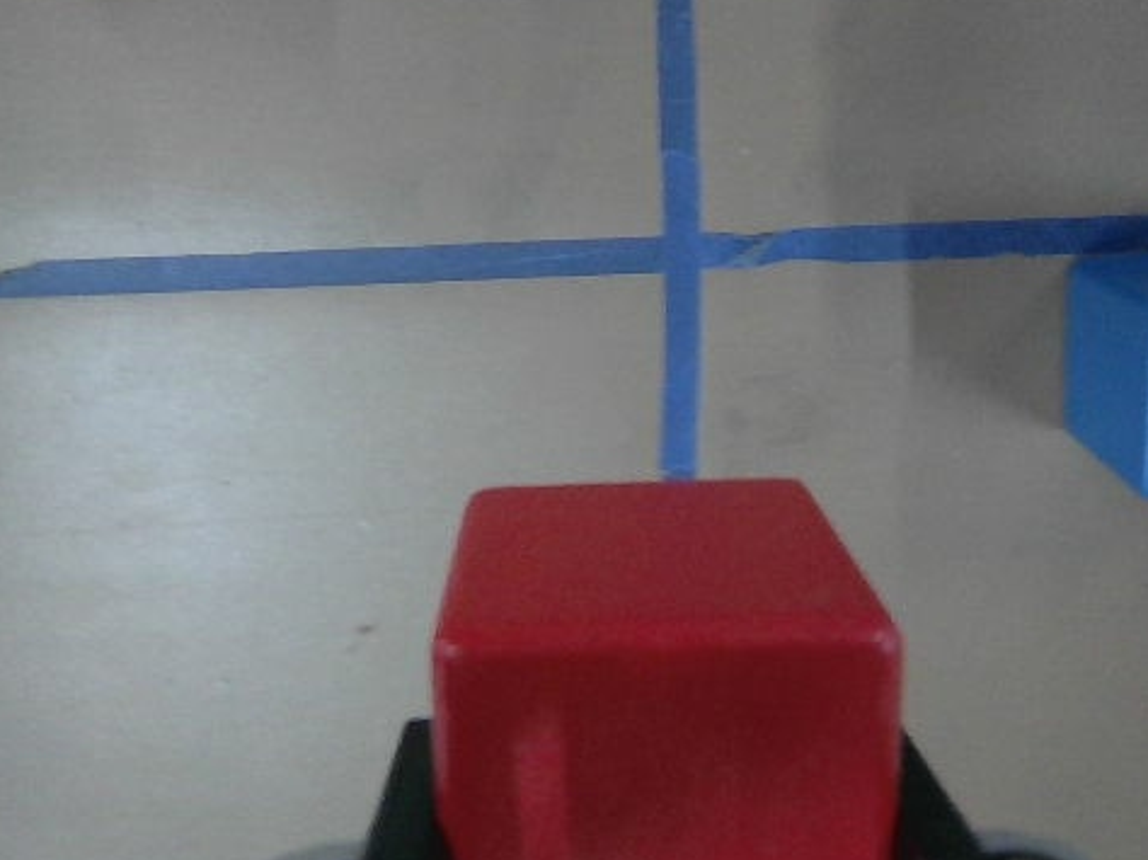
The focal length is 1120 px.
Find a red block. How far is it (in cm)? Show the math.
Location: (669, 655)
Edge pixels: (437, 715), (897, 715)
Size in pixels = 897 − 437 = 460 px
Real size ≈ 4.9 cm
Depth = focal length × real size / size in pixels = 1120 × 4.9 / 460 = 11.9 cm
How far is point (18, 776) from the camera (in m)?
0.347
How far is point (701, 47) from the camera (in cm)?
28.1
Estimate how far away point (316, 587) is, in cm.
32.7
